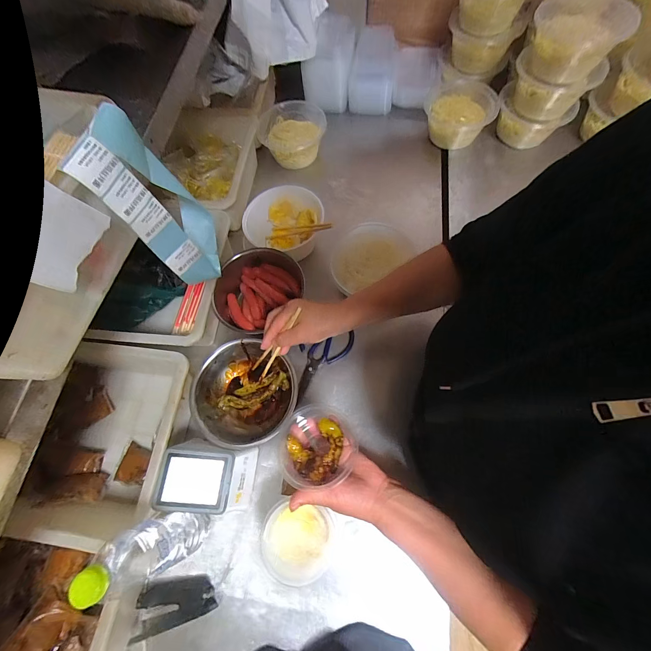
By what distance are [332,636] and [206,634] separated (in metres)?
0.19

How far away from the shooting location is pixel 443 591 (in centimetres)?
31.5

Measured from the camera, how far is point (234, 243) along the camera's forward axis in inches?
28.66

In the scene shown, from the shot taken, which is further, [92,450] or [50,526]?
[92,450]

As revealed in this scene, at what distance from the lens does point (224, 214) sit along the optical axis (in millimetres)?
606

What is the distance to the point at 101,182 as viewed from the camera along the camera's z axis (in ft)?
0.84

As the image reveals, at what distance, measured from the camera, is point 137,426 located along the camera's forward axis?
0.57m

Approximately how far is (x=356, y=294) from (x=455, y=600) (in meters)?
0.36

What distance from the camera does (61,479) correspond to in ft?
1.69

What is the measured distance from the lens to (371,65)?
0.76 m

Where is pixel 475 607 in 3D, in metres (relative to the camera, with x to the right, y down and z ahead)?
(0.150, 0.282, 0.299)

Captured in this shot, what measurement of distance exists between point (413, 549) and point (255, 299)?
47.1cm

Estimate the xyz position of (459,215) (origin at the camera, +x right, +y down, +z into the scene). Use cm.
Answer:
(31.1, -25.5, 69.3)

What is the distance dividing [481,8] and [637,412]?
912mm

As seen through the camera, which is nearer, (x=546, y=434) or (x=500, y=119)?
(x=546, y=434)

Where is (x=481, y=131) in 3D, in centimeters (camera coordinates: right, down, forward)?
(36.8, -45.8, 70.7)

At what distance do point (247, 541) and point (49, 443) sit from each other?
0.40m

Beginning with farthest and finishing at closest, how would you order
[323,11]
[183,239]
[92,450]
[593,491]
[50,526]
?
[323,11] > [92,450] > [50,526] > [183,239] > [593,491]

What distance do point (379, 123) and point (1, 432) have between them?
95.4cm

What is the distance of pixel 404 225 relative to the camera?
2.286 ft

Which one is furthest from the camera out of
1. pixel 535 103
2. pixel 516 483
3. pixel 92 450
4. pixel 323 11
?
pixel 323 11

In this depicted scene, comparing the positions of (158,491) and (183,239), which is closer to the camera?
(183,239)

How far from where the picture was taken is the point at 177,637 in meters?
0.45
